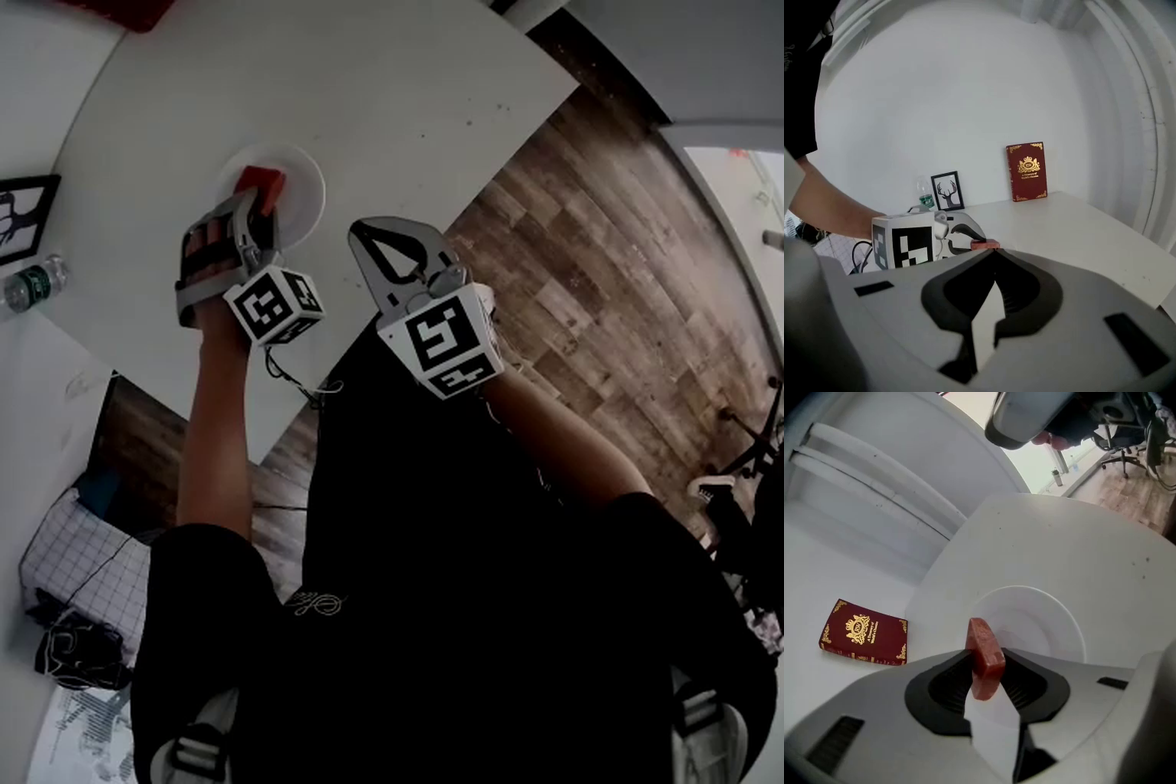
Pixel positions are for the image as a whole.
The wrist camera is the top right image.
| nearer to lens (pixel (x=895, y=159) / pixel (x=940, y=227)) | pixel (x=940, y=227) |
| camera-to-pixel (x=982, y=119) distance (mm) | 495 |
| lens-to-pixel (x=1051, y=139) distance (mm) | 471 |
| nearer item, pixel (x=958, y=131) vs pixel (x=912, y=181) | pixel (x=958, y=131) |
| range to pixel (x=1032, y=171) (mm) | 490 |
